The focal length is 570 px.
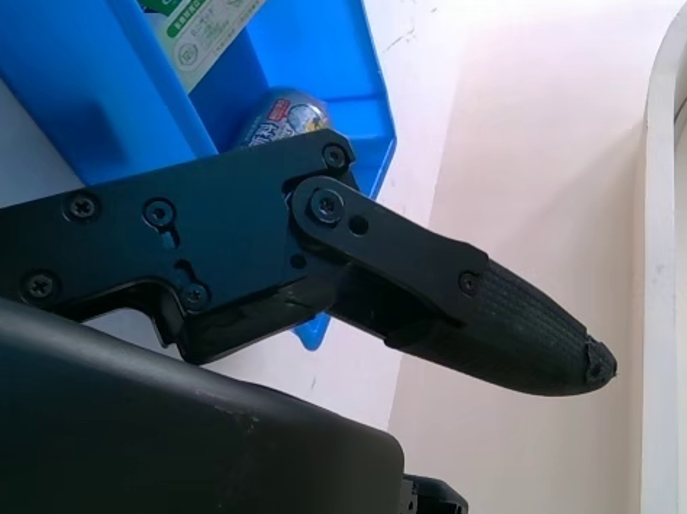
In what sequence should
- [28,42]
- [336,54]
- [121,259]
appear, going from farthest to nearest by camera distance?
[336,54] > [28,42] > [121,259]

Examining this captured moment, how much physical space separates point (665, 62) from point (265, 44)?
1.752 feet

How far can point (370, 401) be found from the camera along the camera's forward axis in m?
0.480

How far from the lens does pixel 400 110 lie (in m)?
0.501

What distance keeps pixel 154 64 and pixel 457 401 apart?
0.577m

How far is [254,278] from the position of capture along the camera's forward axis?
8.5 cm

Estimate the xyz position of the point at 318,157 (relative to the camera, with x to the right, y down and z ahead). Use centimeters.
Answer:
(-0.4, -1.6, 9.5)

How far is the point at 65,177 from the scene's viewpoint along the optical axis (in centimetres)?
20.7

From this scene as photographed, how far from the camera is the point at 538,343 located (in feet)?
0.314

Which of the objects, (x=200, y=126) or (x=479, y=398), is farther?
(x=479, y=398)

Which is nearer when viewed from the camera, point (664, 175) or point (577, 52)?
point (664, 175)

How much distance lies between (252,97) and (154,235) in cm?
24.1

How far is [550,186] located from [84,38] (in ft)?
2.220

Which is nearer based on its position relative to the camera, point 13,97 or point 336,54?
point 13,97

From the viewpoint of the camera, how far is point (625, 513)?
0.551m

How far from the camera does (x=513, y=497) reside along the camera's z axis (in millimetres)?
595

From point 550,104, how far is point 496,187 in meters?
0.145

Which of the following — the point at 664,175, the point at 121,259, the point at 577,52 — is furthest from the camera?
the point at 577,52

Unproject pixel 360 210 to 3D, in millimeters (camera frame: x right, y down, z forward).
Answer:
(3, -7, 91)

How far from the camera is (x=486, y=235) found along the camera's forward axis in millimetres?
745

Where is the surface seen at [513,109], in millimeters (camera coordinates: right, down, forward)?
(242, -209, 811)

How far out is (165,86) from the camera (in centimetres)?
16.3

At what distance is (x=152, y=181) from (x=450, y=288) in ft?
0.159
